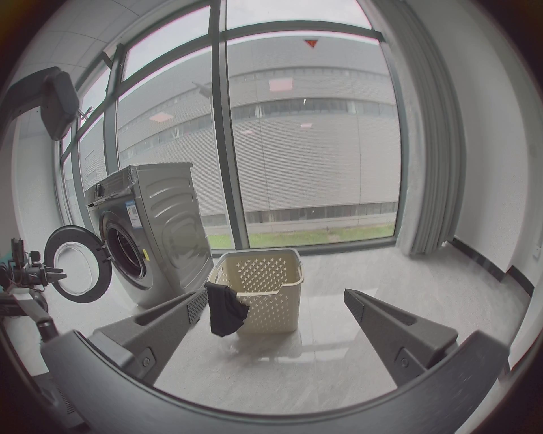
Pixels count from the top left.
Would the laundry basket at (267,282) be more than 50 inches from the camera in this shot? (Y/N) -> N
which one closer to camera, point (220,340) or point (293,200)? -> I'd say point (220,340).
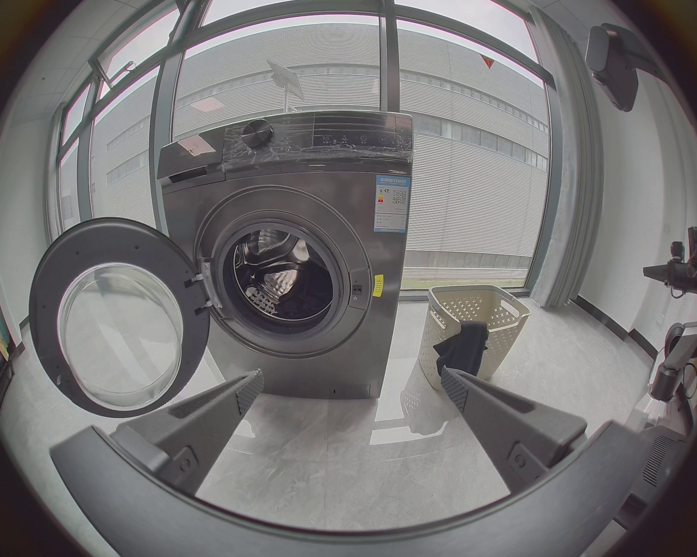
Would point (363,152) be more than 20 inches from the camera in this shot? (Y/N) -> N
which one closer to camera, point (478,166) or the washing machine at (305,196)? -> I'd say the washing machine at (305,196).
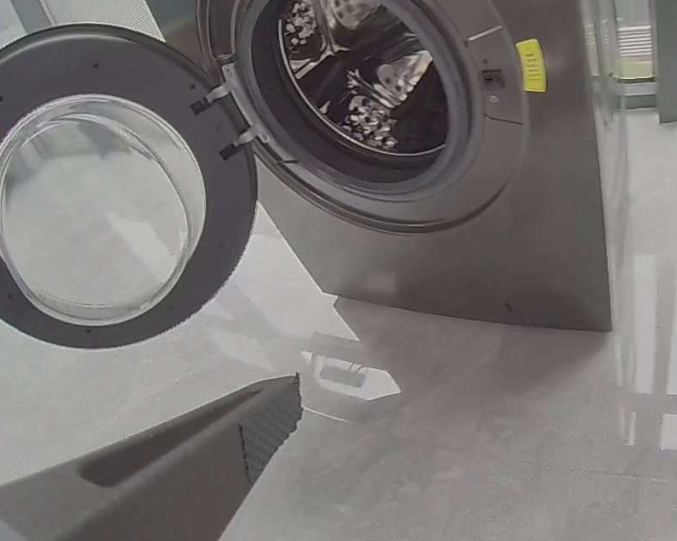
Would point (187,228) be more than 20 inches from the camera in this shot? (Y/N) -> Y
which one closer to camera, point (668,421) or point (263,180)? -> I'd say point (668,421).
